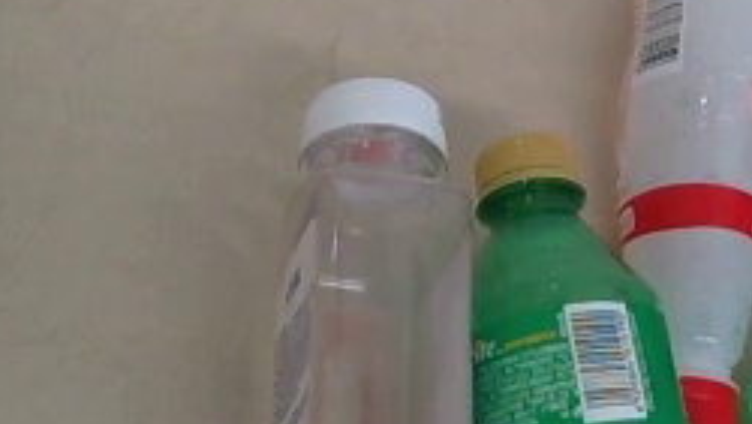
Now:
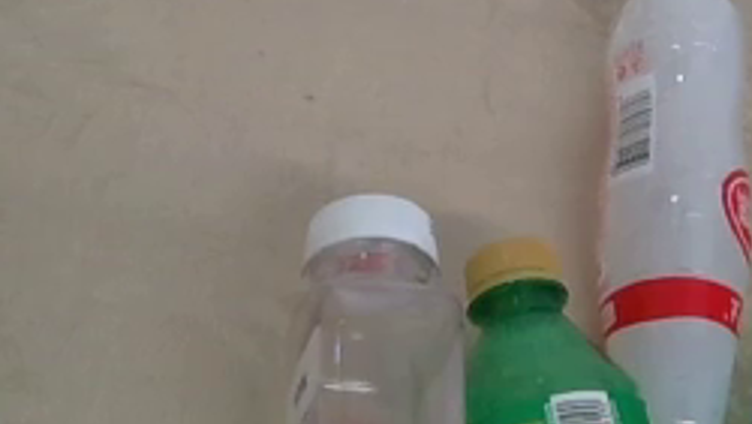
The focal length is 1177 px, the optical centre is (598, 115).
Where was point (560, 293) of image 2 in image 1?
[577, 194]
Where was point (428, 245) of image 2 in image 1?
[437, 136]
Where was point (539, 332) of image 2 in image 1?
[554, 235]
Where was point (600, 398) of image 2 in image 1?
[617, 309]
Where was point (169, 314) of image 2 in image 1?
[155, 198]
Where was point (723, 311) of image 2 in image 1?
[751, 222]
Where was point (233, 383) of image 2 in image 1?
[221, 275]
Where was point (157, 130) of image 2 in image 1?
[148, 1]
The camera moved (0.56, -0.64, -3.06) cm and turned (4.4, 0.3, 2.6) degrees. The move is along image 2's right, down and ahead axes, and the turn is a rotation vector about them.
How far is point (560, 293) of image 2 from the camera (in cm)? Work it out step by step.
Match in image 1: (577, 194)
Lens distortion: small
Without the rotation = (577, 194) rotated by (-4.4, -0.3, -2.6) degrees = (576, 286)
Shift in x = 576 - 560 = 16 px
Pixels from centre = 576 - 598 = -22 px
Depth = (focal length * move right - pixels from centre * move ahead) / shift = (1177 * 0.56 - (-22) * (-3.06)) / 16 = (659.12 - 67.32) / 16 = 591.8 / 16 = 37.0 cm
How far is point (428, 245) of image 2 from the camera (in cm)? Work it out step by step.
Match in image 1: (437, 136)
Lens distortion: small
Without the rotation = (437, 136) rotated by (-4.4, -0.3, -2.6) degrees = (433, 234)
Shift in y = 234 - 245 = -11 px
Pixels from centre = 234 - 115 = 119 px
Depth = (focal length * move down - pixels from centre * move ahead) / shift = (1177 * (-0.64) - 119 * (-3.06)) / (-11) = (-753.28 - (-364.14)) / (-11) = -389.14 / (-11) = 35.4 cm
